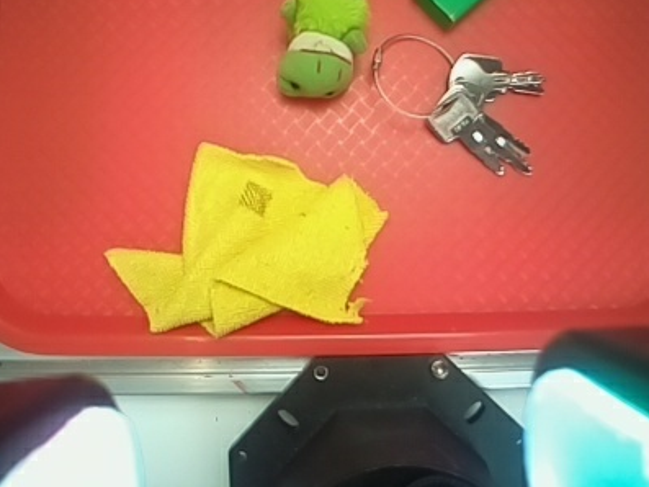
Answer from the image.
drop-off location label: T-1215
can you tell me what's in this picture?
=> a wrist or gripper camera view looking down at a red surface with a raised rim, holding a crumpled cloth, some keys on a ring, a small green plush toy and part of a green object at the top edge.
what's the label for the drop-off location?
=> T-1215
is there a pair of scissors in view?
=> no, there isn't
Taking 16 centimeters as the threshold, is the plush near (322,43) beyond it from the camera?
=> Yes.
From where this photo was taken, how far away is the point at (558,237)?
=> 28.9 centimeters.
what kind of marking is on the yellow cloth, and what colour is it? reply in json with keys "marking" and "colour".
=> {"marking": "small hatched patch", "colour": "dark"}
